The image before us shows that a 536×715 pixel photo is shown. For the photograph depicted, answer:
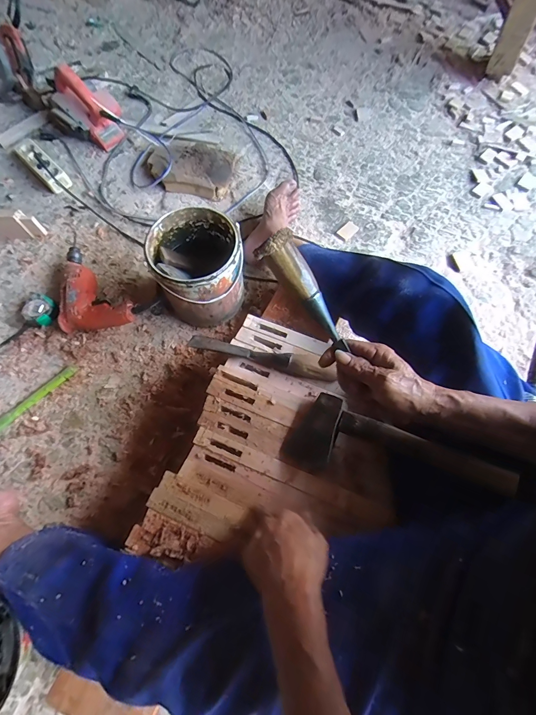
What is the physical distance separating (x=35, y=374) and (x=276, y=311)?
540 millimetres

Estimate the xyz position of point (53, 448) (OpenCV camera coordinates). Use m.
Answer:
(-0.429, 0.183, 0.665)

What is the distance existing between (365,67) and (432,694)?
60.68 inches

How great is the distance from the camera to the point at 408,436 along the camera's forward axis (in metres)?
0.45

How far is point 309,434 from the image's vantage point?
519mm

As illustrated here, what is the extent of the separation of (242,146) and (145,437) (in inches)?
34.63

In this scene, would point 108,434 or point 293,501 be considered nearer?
point 293,501

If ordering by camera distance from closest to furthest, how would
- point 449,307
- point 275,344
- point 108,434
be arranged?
1. point 449,307
2. point 275,344
3. point 108,434

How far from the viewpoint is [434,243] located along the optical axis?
86.8 cm

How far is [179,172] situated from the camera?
904mm

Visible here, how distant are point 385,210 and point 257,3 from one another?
95.6 cm

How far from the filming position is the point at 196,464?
532 millimetres

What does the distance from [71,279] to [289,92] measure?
93.1 centimetres

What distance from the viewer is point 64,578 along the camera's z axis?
462mm

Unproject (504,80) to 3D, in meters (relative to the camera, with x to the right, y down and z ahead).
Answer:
(0.800, -0.939, 1.124)

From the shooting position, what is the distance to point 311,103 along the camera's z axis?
1.06m

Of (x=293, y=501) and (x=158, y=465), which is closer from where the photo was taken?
(x=293, y=501)

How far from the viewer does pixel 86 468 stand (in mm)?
653

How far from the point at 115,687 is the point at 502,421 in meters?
0.52

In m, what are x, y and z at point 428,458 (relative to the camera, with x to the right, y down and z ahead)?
(0.210, 0.132, 0.435)

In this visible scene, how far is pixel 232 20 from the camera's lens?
117.9 cm

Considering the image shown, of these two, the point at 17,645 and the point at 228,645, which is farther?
the point at 17,645

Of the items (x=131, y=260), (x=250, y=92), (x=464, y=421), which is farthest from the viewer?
(x=250, y=92)
